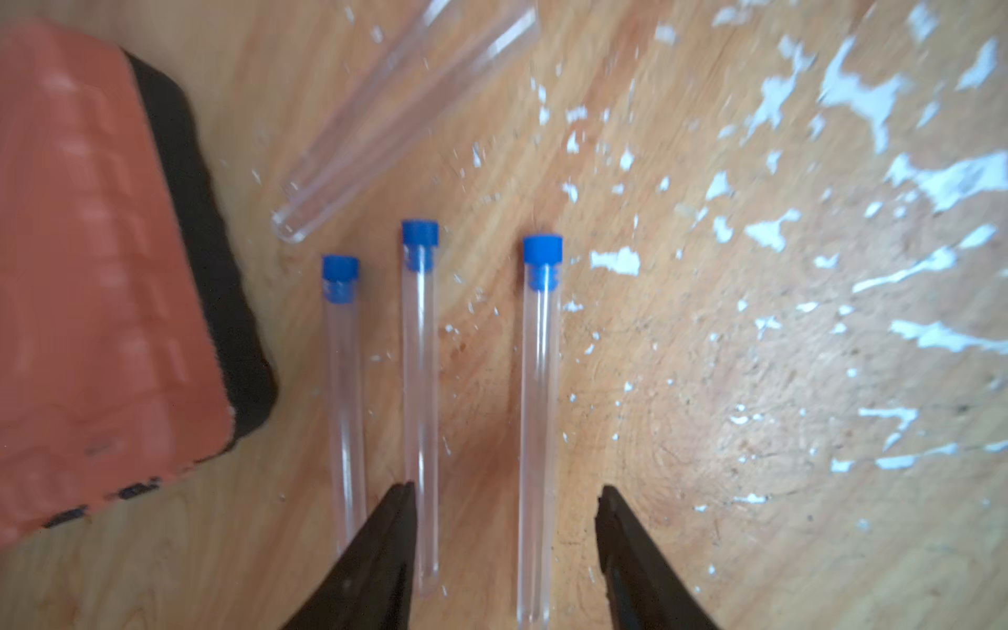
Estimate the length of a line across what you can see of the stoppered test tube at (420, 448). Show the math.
Physical span ≈ 16.7 cm
Edge pixels: (420, 220), (420, 595)
Span in pixels = 595 − 220 = 375 px
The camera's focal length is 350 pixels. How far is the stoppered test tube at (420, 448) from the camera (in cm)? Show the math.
Distance = focal length × physical span ÷ span in pixels = 350 × 16.7 ÷ 375 = 15.6 cm
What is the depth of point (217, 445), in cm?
15.2
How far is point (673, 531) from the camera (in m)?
0.141
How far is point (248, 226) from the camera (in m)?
0.187
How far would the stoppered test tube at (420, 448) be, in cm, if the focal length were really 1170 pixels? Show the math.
Distance = focal length × physical span ÷ span in pixels = 1170 × 16.7 ÷ 375 = 52.1 cm
